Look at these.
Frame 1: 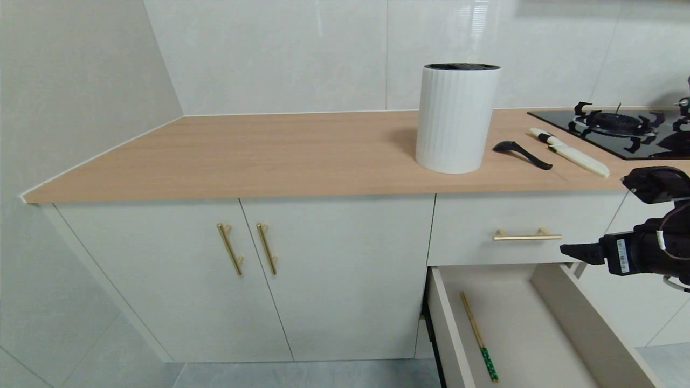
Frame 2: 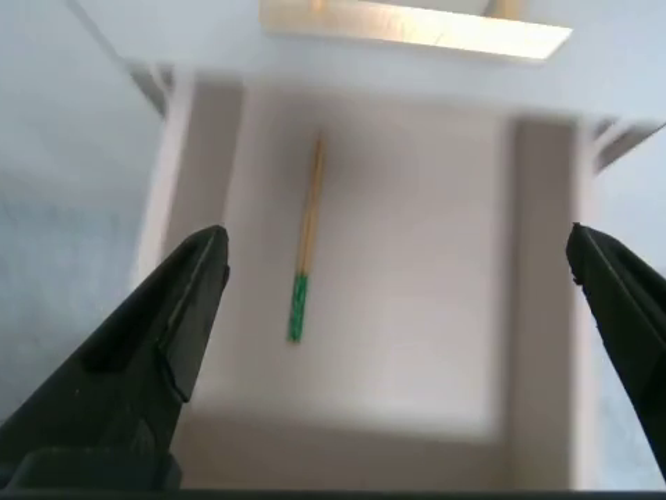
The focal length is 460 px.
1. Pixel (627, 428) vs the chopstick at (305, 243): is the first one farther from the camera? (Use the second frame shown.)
Yes
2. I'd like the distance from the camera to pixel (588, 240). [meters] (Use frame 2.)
Approx. 0.109 meters
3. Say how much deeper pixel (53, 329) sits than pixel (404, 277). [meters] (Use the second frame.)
Approx. 0.343 meters
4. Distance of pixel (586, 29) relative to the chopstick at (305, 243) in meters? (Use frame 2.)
Approx. 0.358 meters
